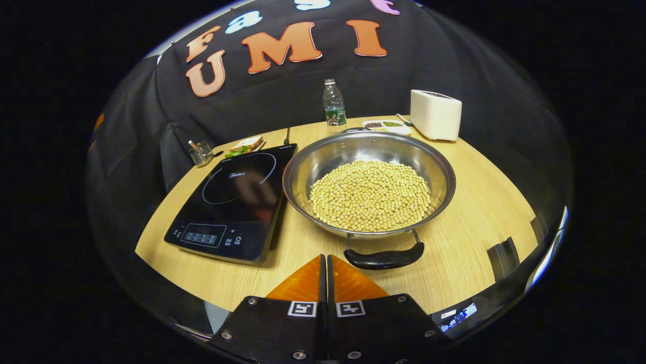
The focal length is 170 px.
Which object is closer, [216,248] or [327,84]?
[216,248]

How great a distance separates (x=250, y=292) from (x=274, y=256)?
7.2 cm

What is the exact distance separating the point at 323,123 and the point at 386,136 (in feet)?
1.581

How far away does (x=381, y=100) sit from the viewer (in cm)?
70.0

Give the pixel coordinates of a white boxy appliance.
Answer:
(435, 114)

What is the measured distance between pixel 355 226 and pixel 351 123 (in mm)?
578

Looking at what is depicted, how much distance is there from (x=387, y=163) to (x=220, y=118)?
910 mm

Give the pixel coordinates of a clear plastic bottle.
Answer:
(333, 102)

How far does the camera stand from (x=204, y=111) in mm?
693

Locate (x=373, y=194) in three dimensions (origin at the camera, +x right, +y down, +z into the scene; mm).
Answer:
(81, 23, 255)

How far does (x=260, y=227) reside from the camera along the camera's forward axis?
0.201 meters

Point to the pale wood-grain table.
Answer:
(455, 238)

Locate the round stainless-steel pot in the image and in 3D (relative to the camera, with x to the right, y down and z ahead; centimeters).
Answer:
[370, 151], at (9.7, -7.1, 32.4)

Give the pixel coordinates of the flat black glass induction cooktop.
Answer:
(231,202)

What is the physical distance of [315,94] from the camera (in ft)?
2.245

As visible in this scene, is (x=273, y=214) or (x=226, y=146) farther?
(x=226, y=146)

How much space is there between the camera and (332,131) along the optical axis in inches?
19.41

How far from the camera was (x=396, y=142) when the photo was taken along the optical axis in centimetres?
29.2

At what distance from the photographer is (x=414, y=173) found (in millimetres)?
263

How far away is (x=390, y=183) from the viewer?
0.866ft

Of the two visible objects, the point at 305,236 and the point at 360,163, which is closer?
the point at 305,236

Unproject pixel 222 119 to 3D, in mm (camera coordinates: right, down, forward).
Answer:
(-568, -409, 742)
